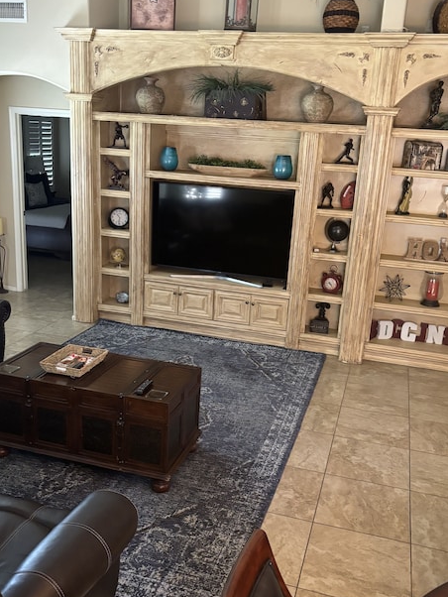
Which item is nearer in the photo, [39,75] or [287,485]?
[287,485]

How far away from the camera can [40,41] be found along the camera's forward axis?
222 inches

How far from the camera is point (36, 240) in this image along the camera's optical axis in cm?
843

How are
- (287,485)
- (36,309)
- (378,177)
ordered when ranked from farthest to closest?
(36,309) → (378,177) → (287,485)

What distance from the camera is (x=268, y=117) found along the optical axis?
5.63m

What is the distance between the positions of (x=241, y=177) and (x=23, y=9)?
261 centimetres

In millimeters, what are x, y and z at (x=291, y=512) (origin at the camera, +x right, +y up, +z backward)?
(374, -1176, -3209)

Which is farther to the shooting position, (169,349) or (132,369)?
(169,349)

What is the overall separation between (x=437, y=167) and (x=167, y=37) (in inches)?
105

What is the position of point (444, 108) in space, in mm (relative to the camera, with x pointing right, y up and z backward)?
(1945, 1673, -5147)

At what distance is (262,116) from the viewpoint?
5497 millimetres

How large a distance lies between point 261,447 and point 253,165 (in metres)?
2.88

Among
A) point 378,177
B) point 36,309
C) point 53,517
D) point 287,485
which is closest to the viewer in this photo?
point 53,517

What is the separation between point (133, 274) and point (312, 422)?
8.61 ft

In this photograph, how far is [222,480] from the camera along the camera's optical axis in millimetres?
3469

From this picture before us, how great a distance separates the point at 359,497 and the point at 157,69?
403 centimetres

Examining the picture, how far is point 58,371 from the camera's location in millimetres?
3540

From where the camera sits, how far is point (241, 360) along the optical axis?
5338 millimetres

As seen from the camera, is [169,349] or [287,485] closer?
[287,485]

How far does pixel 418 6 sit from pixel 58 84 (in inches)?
132

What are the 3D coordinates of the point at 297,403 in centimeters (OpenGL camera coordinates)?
(57, -81, -454)

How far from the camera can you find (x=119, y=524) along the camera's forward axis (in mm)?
2120

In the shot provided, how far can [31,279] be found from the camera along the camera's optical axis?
25.3ft
